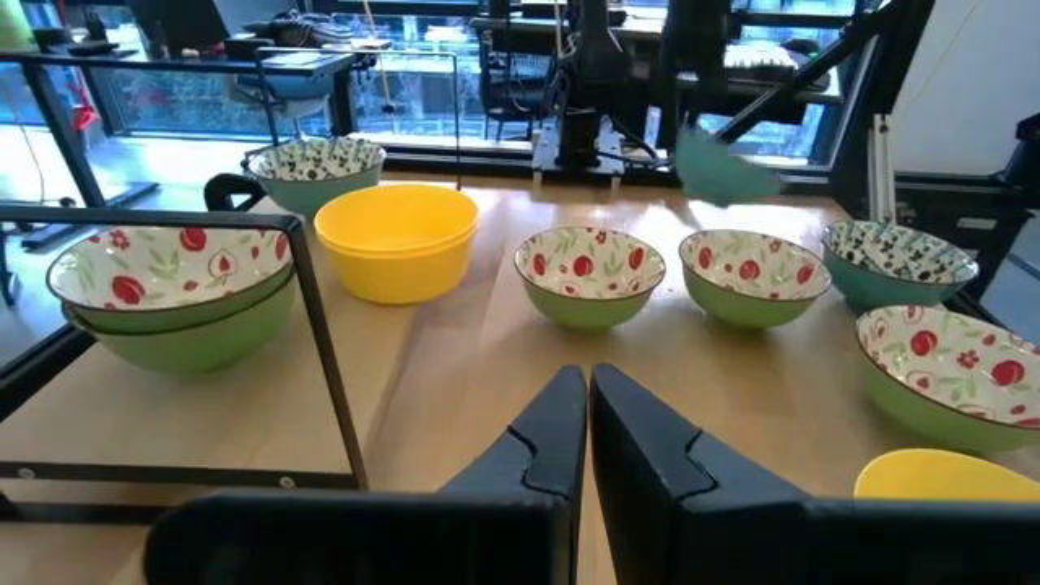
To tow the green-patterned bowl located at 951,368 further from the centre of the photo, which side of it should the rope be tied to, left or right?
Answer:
Right.
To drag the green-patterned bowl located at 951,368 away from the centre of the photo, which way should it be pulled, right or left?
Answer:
Right.
